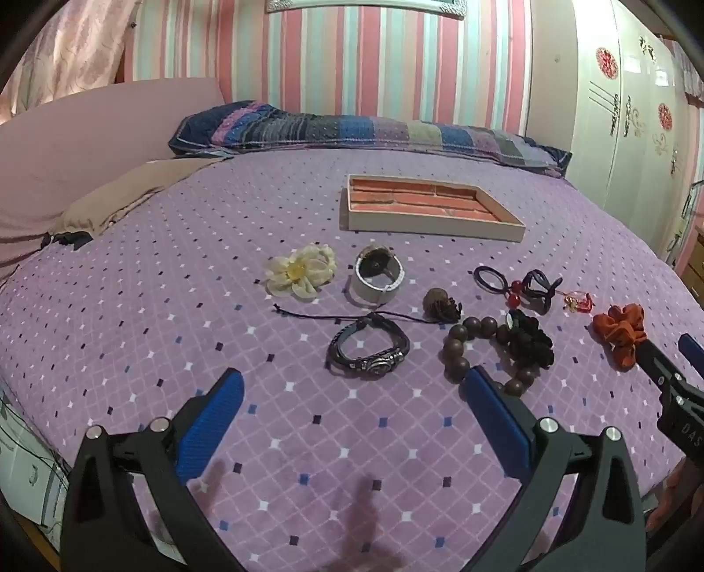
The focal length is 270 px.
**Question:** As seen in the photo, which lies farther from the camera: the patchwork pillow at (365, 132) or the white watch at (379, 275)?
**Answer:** patchwork pillow

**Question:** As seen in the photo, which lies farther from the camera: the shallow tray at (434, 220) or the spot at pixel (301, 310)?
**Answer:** shallow tray at (434, 220)

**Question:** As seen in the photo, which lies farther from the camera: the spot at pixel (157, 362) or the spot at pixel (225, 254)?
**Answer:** spot at pixel (225, 254)

